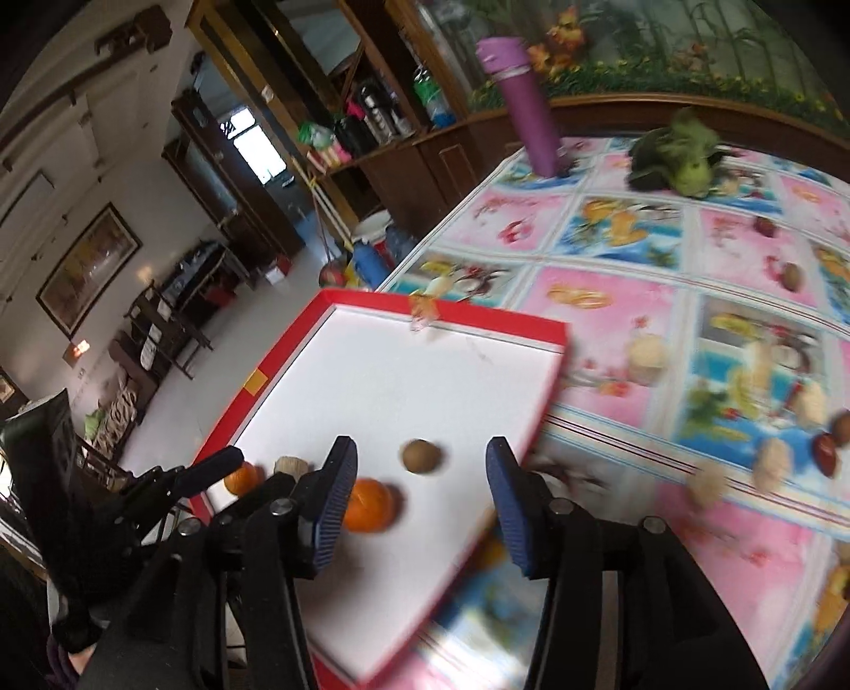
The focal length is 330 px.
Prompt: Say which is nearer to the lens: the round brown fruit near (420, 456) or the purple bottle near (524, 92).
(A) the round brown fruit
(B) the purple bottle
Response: A

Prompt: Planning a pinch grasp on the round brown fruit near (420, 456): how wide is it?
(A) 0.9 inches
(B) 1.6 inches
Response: A

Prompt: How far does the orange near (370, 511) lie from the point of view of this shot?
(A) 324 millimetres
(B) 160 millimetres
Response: B

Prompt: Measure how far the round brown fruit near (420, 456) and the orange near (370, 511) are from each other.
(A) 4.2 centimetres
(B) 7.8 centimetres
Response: A

